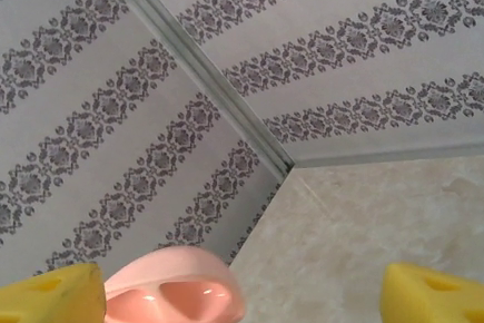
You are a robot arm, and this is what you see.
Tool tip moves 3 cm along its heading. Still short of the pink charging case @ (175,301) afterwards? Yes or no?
No
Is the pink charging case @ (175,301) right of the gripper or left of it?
left
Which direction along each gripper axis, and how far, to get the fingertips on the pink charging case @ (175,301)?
1.8 cm to the left, 2.1 cm down, 1.4 cm forward
